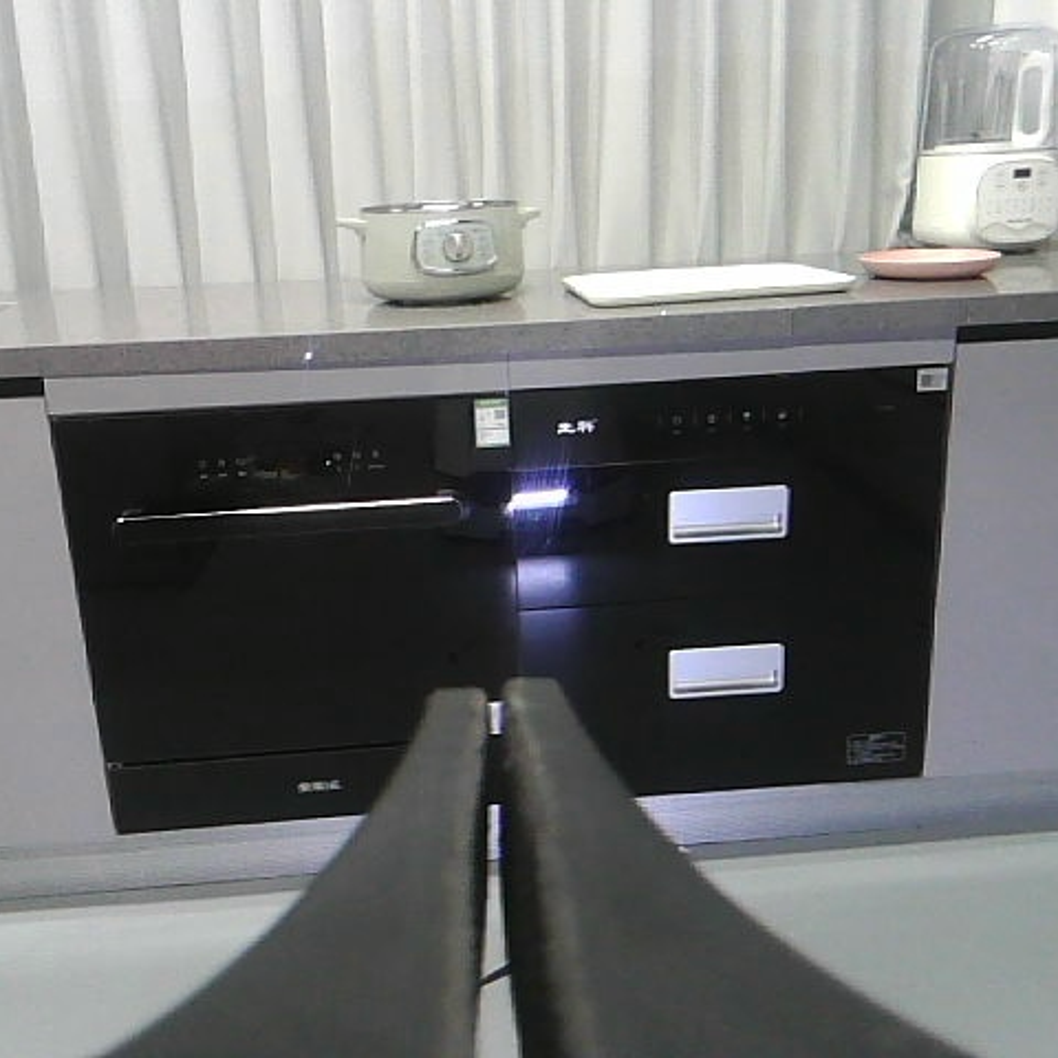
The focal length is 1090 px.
To centre the cream tray near (x=710, y=283) in the shot, which way should the camera pan, left or right? Return JSON.
Answer: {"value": "right"}
If you faced the camera, which of your ears, left or right, would be nearer to the pink plate near (x=929, y=265)? Return JSON.
Answer: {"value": "left"}
